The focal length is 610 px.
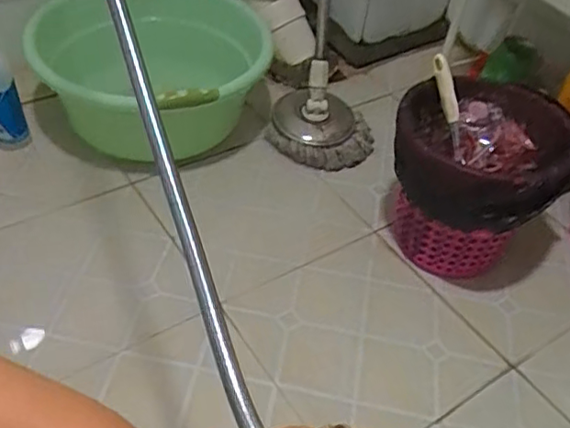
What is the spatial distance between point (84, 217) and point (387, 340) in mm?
481

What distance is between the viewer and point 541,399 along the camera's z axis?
0.797 m

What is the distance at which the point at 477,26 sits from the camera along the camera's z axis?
1392 millimetres

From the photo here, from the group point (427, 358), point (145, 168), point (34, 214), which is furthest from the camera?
point (145, 168)

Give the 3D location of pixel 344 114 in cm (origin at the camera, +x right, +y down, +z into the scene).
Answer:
(11.2, -18.7, 114.0)

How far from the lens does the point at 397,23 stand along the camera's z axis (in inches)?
56.88

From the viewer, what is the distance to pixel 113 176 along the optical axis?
3.286 feet

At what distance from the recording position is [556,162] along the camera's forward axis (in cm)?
78.1

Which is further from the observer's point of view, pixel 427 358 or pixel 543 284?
pixel 543 284

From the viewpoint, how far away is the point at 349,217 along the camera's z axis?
100.6cm

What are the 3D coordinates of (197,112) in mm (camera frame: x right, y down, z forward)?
(-133, -155, 925)

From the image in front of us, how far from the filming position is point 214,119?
98.9 cm

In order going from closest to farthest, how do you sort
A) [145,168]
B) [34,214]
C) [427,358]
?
[427,358]
[34,214]
[145,168]

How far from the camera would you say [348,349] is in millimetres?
824

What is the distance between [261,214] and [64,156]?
35.7 centimetres

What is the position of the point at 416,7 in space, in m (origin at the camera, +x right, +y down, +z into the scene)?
(0.310, -0.488, 1.442)

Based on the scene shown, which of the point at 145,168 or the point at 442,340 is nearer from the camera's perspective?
the point at 442,340

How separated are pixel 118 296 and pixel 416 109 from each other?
522 mm

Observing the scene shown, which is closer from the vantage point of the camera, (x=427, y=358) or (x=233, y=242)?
(x=427, y=358)

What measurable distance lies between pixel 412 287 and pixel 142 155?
0.476 metres

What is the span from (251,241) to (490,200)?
376 mm

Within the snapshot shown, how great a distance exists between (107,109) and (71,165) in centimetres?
19.0

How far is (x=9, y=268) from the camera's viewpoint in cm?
90.1
